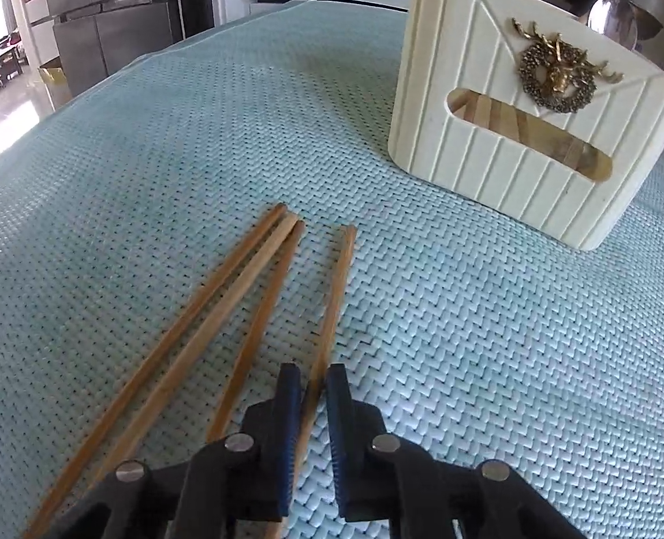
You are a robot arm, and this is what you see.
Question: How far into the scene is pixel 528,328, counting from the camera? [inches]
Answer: 5.9 in

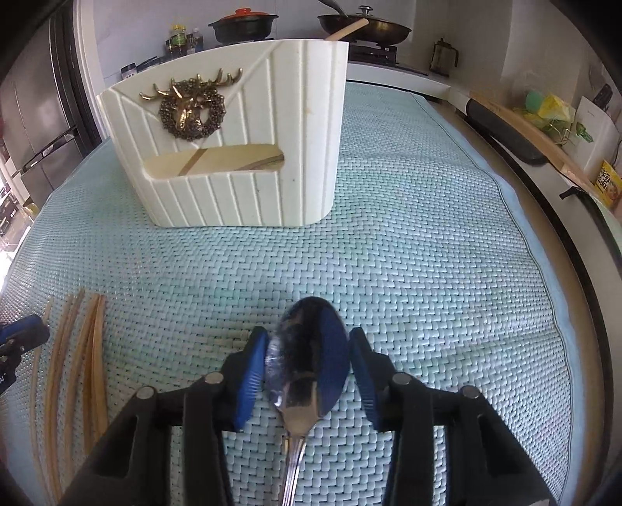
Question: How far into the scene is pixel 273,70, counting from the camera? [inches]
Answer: 3.1 in

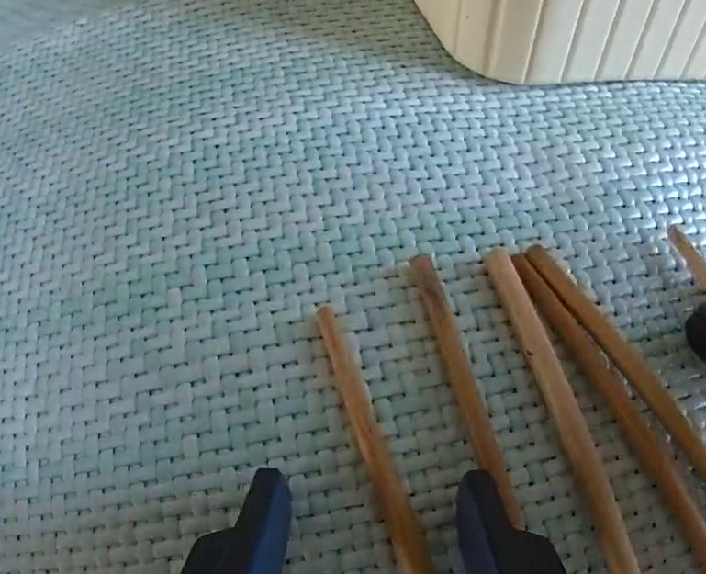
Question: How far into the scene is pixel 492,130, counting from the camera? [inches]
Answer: 7.1 in

